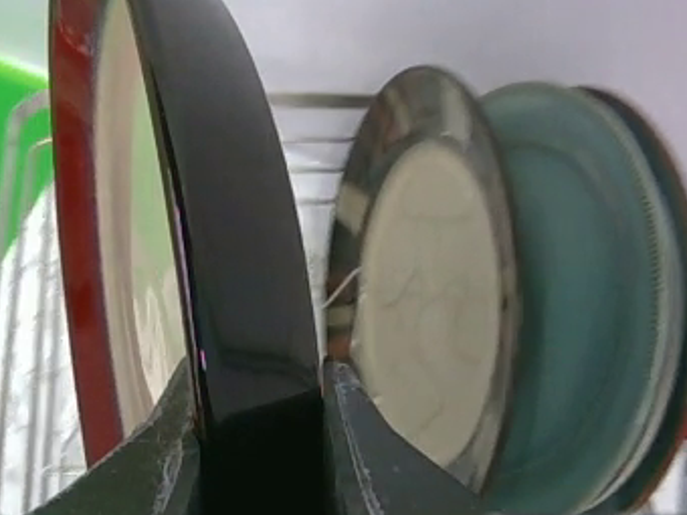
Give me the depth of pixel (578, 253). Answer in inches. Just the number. 12.6
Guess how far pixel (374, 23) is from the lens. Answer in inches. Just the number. 17.3
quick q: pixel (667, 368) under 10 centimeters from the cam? no
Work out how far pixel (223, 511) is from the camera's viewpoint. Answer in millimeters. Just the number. 101
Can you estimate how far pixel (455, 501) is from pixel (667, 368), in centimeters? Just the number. 23.6
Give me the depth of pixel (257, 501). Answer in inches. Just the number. 4.2
